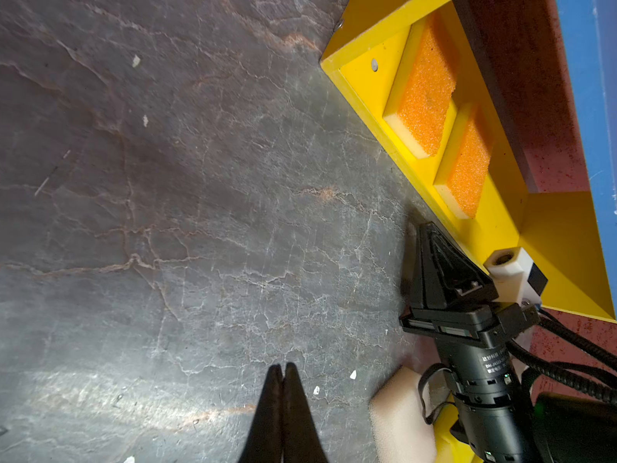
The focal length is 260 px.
Say the depth of the point at (191, 378). ~6.3 in
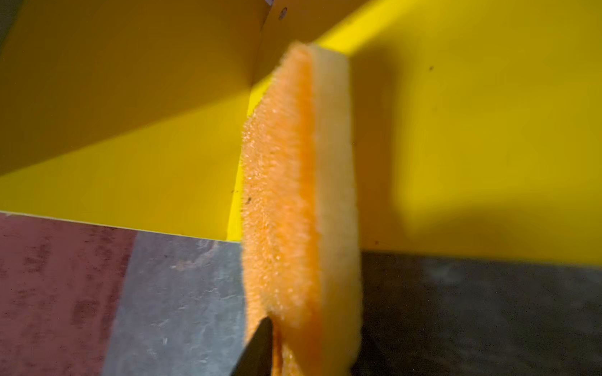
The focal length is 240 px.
Say the depth of the point at (131, 197). ~5.4 in
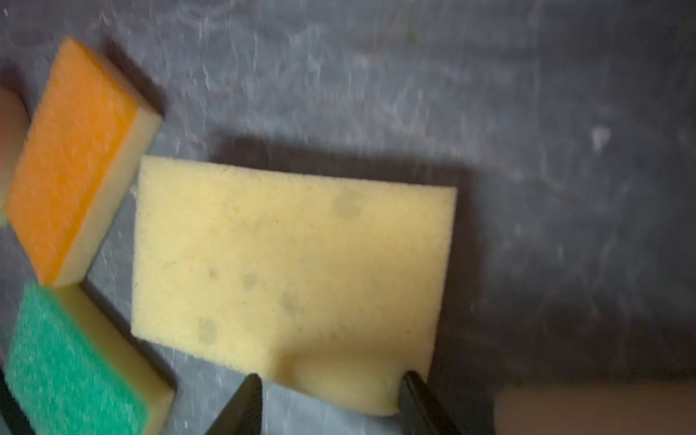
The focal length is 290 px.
Say the depth of the point at (649, 31). ~3.4 in
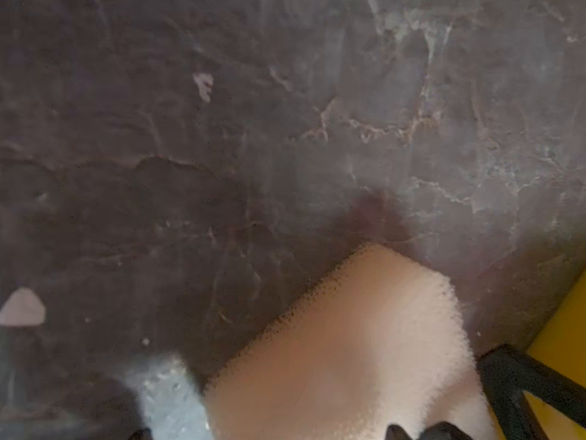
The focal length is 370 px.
Say the depth of the point at (492, 363). ~5.7 in
